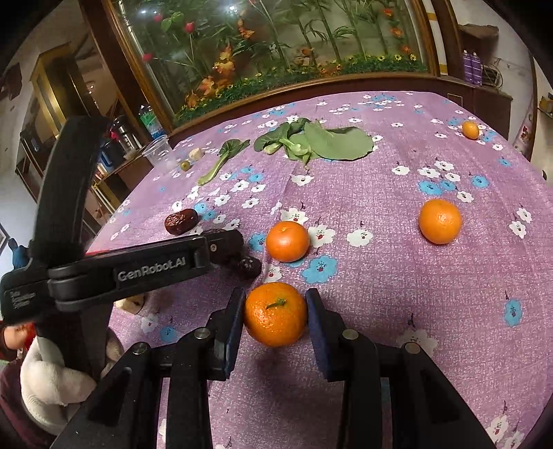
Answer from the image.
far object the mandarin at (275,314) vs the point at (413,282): point at (413,282)
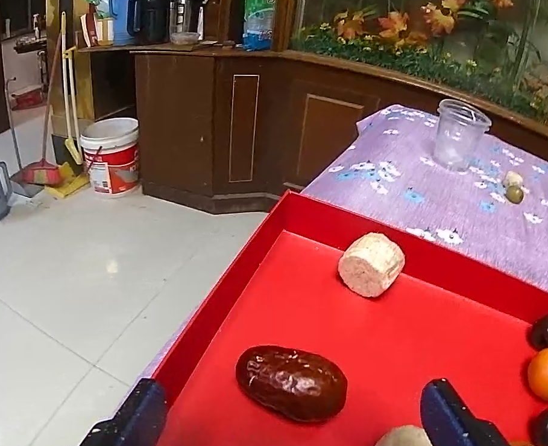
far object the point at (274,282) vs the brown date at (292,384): point at (274,282)
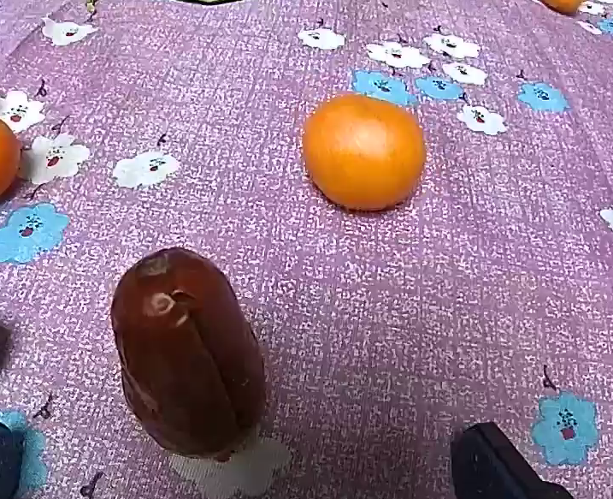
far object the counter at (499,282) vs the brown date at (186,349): counter
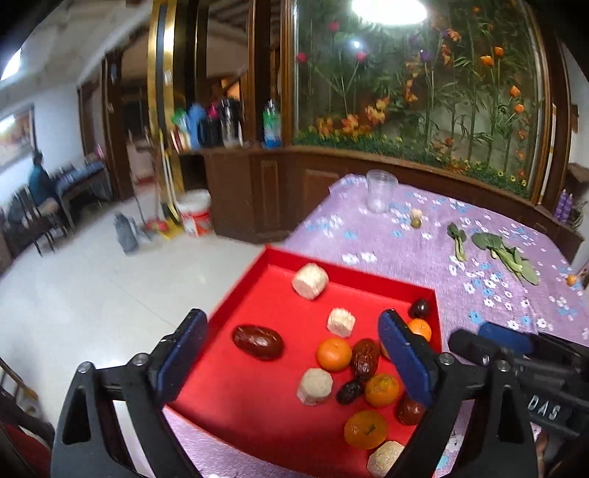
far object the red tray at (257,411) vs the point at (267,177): point at (267,177)
